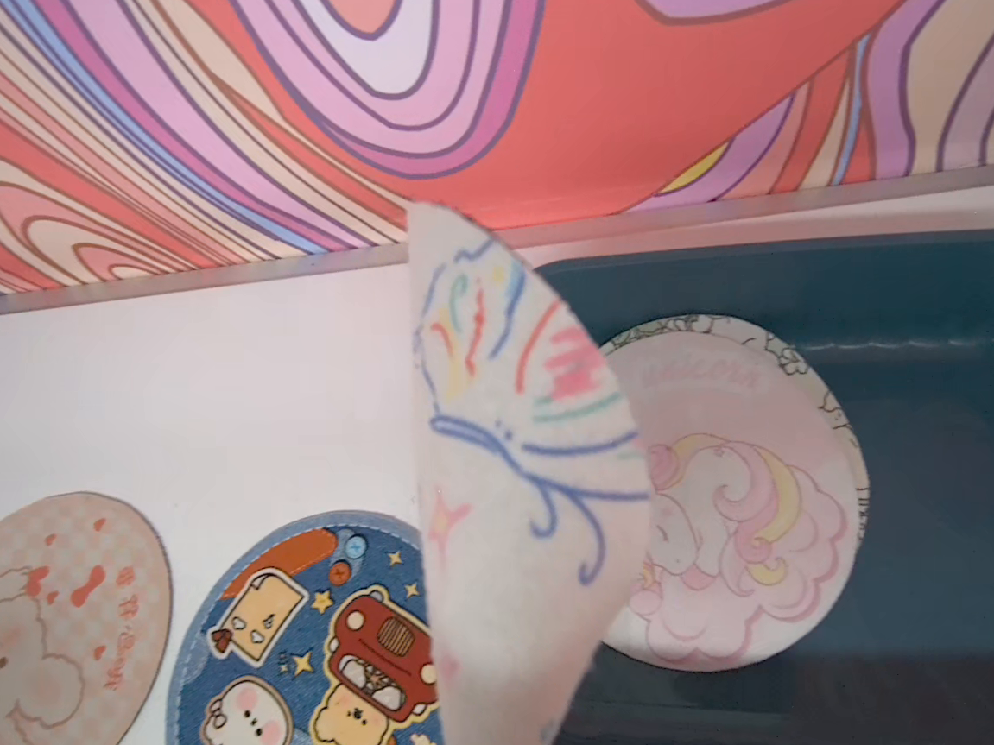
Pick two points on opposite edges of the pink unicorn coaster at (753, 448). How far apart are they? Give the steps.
Actual span ~ 18.6 cm
Opposite edges: (734, 318), (738, 667)
Span in pixels = sqrt((738 - 734)**2 + (667 - 318)**2) = 349 px
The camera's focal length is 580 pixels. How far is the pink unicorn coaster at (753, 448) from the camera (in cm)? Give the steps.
Distance from the camera = focal length * actual span / span in pixels = 580 * 18.6 / 349 = 30.9 cm
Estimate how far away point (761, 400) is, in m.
0.340
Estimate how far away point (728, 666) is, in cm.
29.0
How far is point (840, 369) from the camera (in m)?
0.353
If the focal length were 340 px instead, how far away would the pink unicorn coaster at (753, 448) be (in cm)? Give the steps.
Distance from the camera = focal length * actual span / span in pixels = 340 * 18.6 / 349 = 18.1 cm
